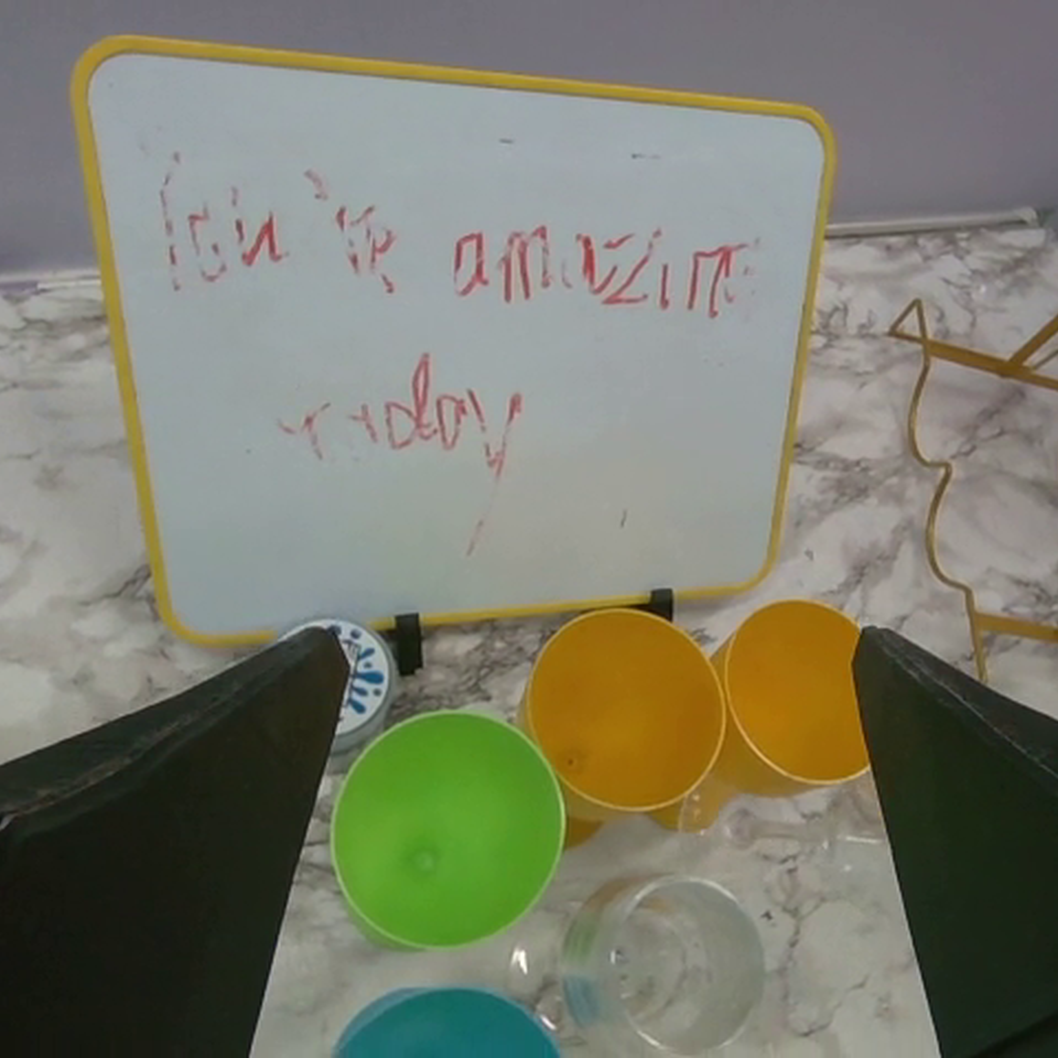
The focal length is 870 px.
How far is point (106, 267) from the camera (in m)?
0.37
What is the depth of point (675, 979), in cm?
32.2
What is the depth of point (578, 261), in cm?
43.3
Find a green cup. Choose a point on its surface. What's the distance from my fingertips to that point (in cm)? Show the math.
Where the fingertips would meet: pixel (598, 649), depth ≈ 14.9 cm
Green cup: pixel (446, 821), depth ≈ 39.7 cm
Forward = object depth − fingertip depth = 39.7 − 14.9 = 24.8 cm
Right of the fingertips ≈ -8.2 cm
Down from the fingertips ≈ 11.1 cm
Total distance = √(forward² + right² + down²) = √(24.8² + (-8.2)² + 11.1²) = 28.4 cm
